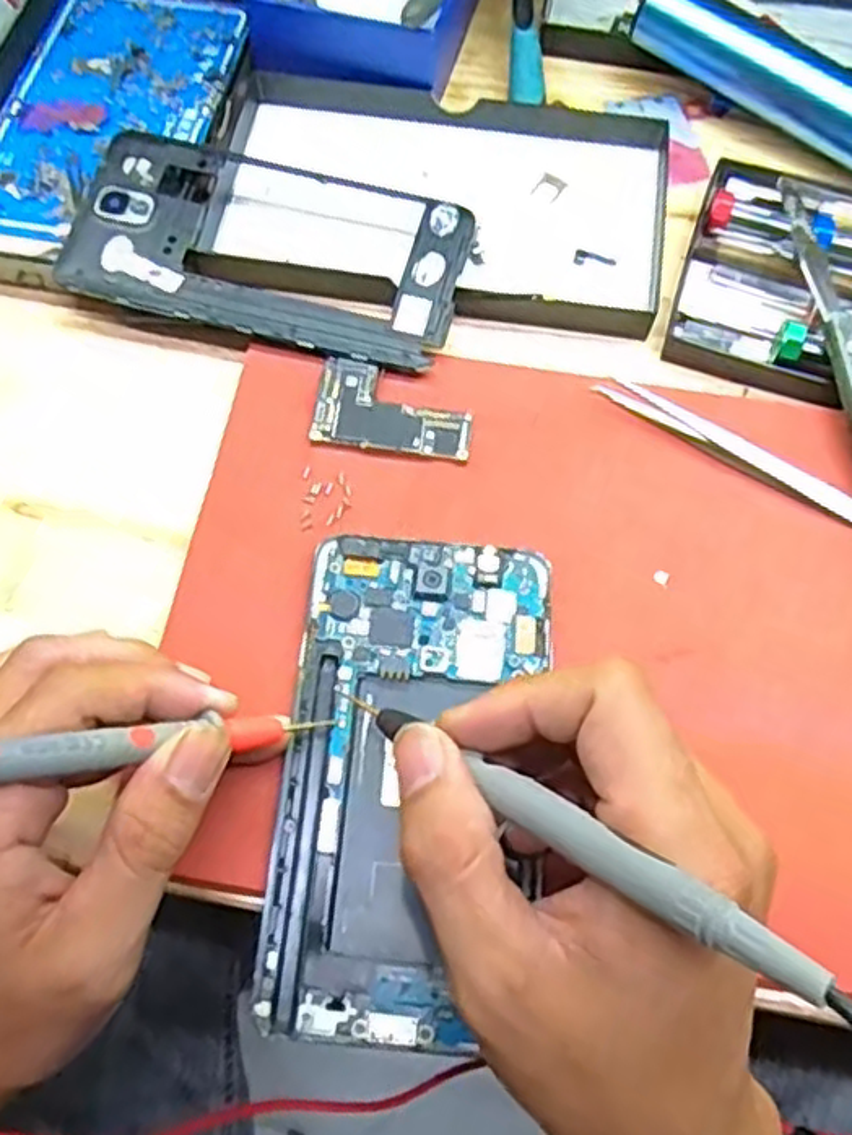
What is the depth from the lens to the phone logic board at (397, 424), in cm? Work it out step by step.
Edges: (315, 399), (471, 421)
True size across the view ≈ 5.6 cm
Size in pixels = √((471 − 315)² + (421 − 399)²) = 158 px
Focal length ≈ 910 px
Depth = focal length × true size ÷ size in pixels = 910 × 5.6 ÷ 158 = 32.3 cm
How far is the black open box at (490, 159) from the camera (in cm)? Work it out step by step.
Edges: (210, 207), (662, 262)
True size across the view ≈ 18.3 cm
Size in pixels = √((662 − 210)² + (262 − 207)²) = 455 px
Depth = focal length × true size ÷ size in pixels = 910 × 18.3 ÷ 455 = 36.6 cm
